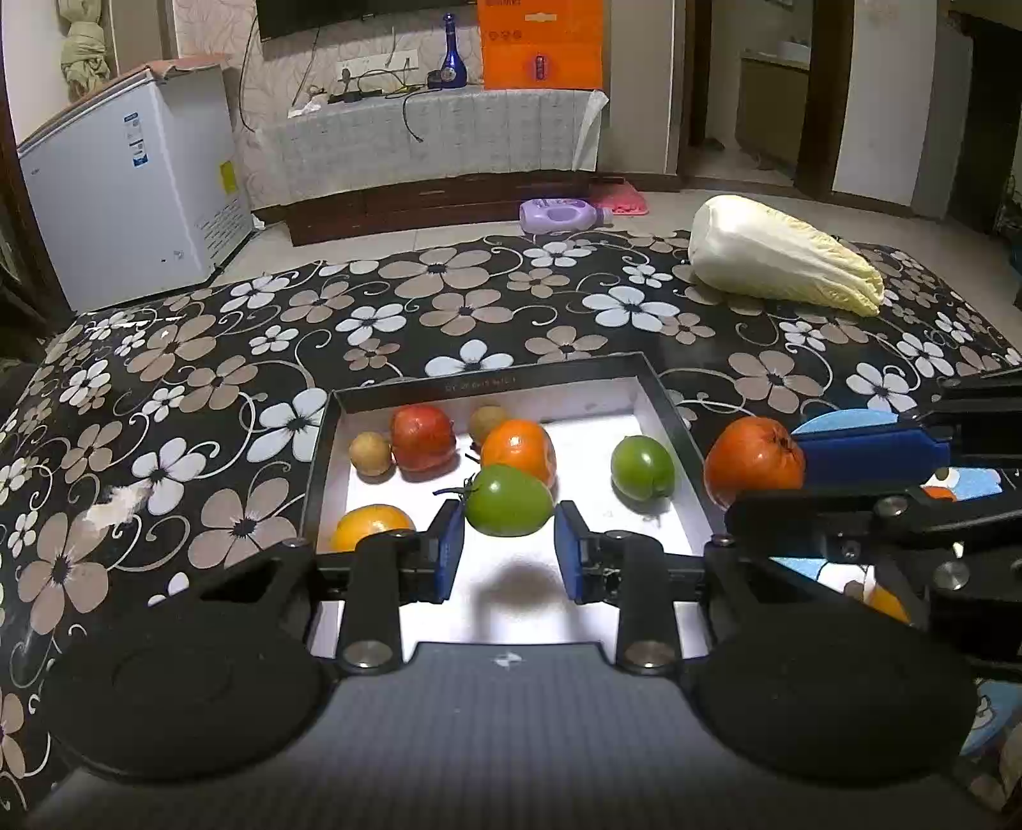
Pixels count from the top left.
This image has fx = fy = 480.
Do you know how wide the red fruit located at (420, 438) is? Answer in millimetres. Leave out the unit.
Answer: 32
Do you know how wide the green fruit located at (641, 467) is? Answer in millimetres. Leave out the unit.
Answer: 32
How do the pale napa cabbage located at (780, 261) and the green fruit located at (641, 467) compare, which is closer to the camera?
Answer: green fruit
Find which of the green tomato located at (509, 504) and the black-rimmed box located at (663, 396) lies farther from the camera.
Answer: black-rimmed box
